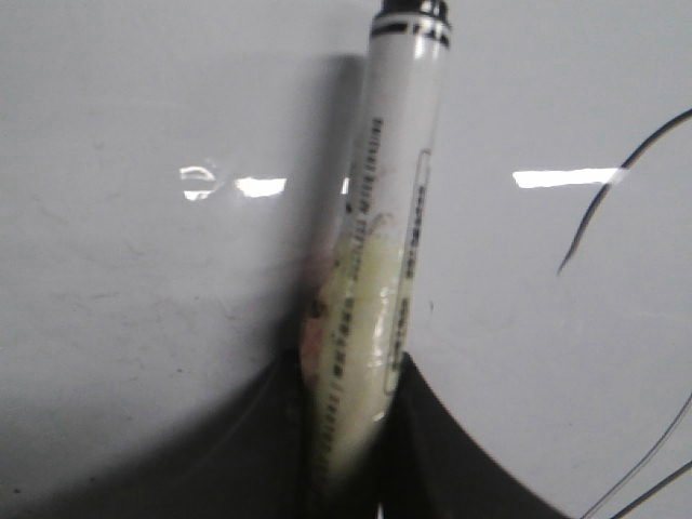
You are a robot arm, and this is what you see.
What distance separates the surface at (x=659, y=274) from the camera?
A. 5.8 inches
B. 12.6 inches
A
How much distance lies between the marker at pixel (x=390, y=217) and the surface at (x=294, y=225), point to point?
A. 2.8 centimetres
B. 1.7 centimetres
A
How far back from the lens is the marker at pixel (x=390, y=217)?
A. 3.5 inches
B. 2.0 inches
A
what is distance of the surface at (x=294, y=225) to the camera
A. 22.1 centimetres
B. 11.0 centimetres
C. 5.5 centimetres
B
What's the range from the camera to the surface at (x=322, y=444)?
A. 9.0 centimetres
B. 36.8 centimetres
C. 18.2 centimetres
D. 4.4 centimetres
A
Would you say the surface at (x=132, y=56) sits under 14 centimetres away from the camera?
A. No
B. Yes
B
